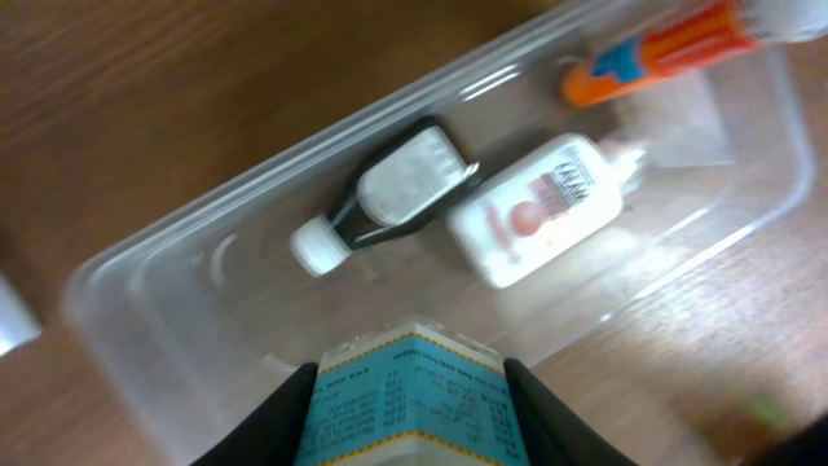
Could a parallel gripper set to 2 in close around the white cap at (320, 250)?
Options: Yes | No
Yes
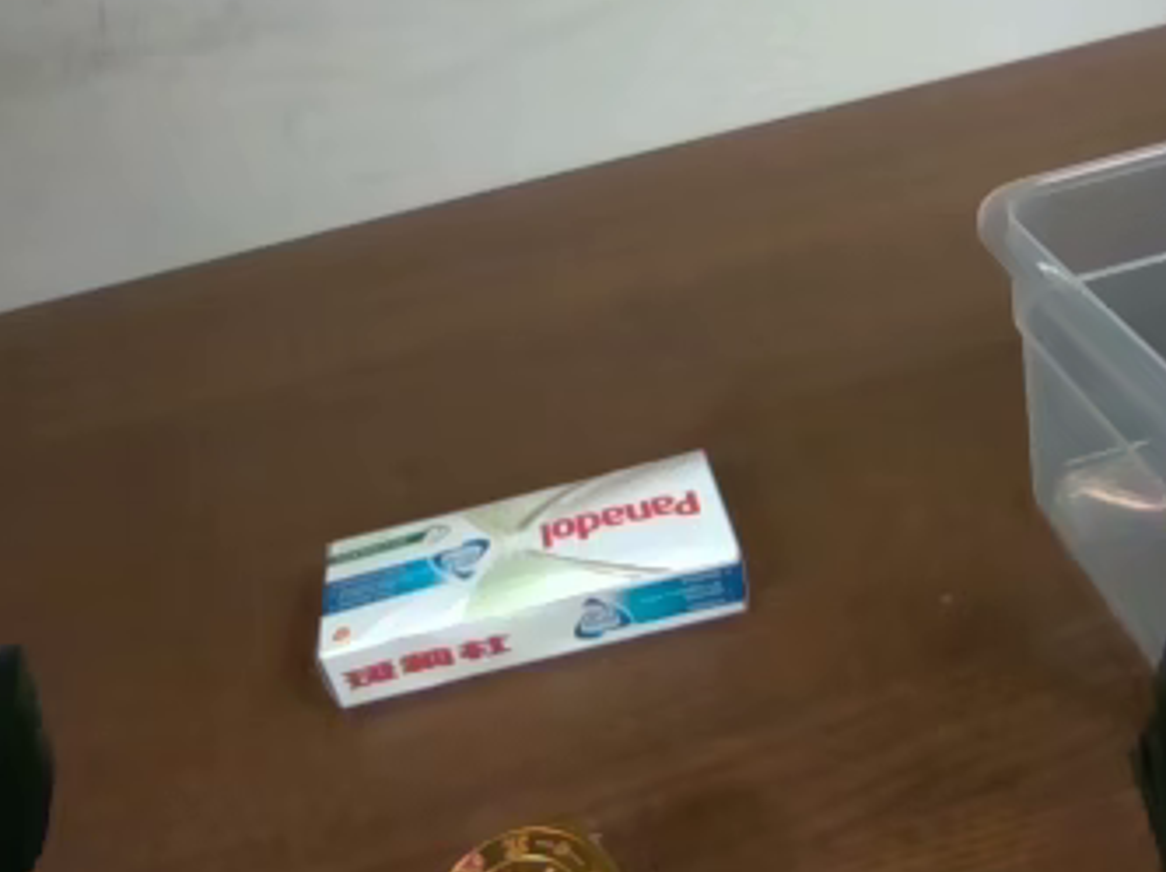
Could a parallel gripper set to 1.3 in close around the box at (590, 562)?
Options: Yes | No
No
